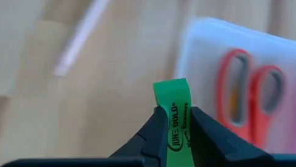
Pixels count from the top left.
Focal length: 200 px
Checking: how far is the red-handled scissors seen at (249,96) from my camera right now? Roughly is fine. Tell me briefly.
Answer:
Around 7 inches.
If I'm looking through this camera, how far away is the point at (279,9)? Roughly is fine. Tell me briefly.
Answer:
It's 8 inches away.
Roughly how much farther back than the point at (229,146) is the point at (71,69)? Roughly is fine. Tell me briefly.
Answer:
Around 4 inches, I think.
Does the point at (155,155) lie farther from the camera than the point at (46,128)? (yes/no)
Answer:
No
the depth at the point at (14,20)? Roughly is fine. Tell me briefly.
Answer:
That's 7 inches.
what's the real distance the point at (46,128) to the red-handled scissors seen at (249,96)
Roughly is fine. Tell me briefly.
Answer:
Best guess: 7 inches.
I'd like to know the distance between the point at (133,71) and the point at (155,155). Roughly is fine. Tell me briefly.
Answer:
Estimated: 5 inches.
